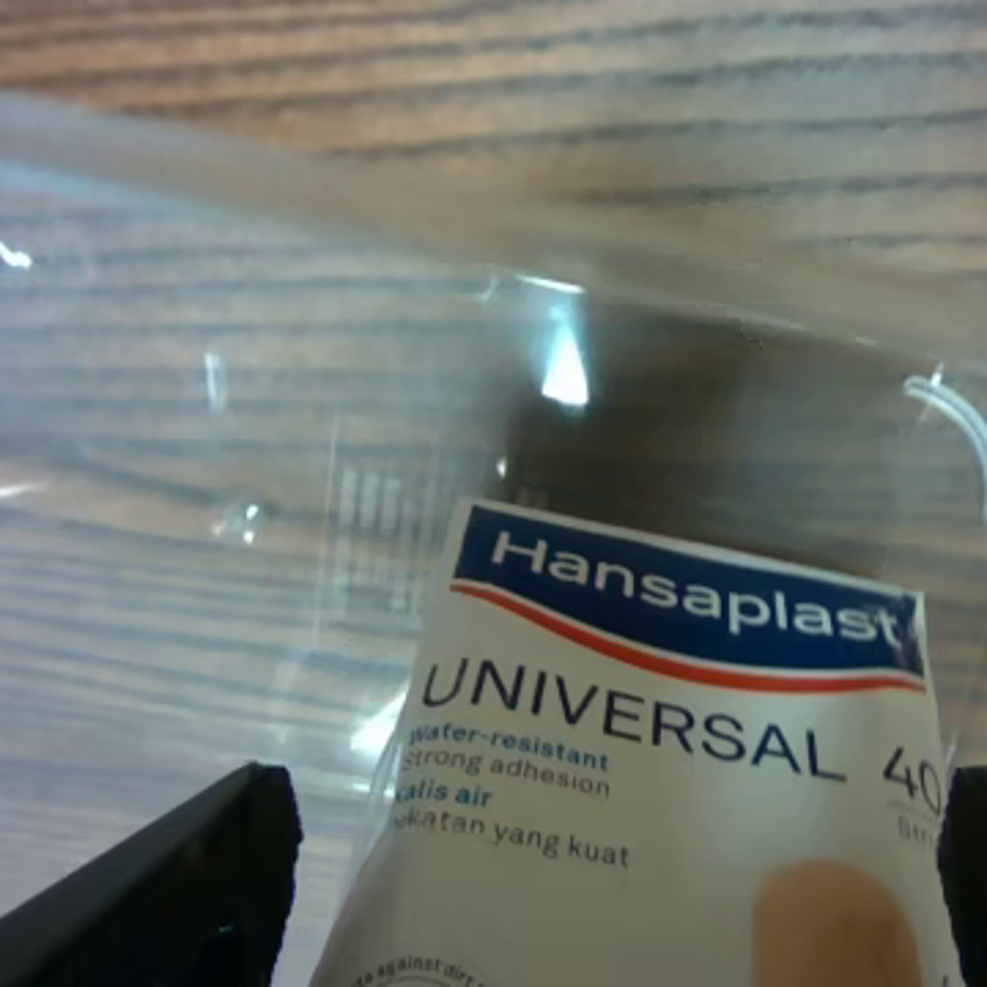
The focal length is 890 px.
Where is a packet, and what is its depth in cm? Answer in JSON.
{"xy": [664, 821], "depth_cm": 11.0}
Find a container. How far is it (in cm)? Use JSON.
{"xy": [154, 357], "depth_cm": 16.9}
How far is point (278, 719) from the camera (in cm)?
18.8
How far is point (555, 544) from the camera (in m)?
0.134
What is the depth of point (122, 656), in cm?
18.7
